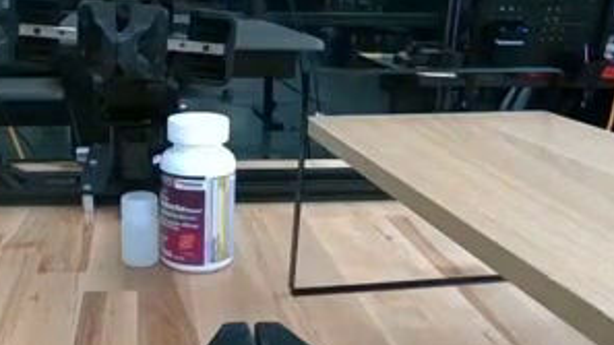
[request] As seen in the photo, which lies farther from the camera: pixel (565, 50) or the magenta label at (195, 217)?
[reply] pixel (565, 50)
[request] In this image, is the small white bottle at (139, 228) over 20 cm away from the camera? Write 1 for yes and 0 for no.
[reply] 1
[request] How much depth separates pixel (602, 172) from pixel (532, 19) (cm)?
[reply] 219 cm
